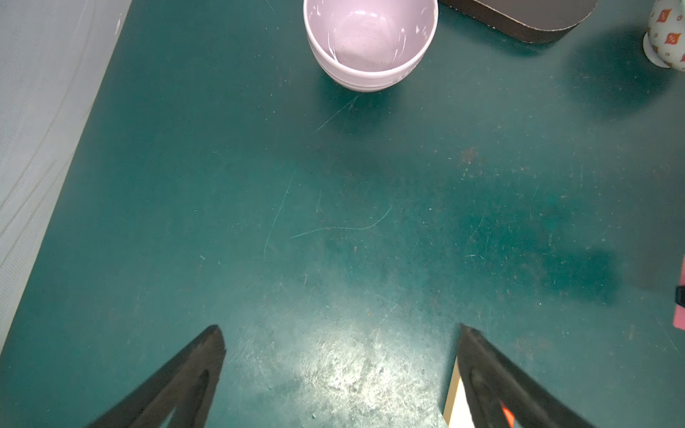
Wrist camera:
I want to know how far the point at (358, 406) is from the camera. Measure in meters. 0.230
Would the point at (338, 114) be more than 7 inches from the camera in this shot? yes
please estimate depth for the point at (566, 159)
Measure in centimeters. 25.1
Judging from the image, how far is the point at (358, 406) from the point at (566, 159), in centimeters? 31.6
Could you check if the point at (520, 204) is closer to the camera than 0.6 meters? yes
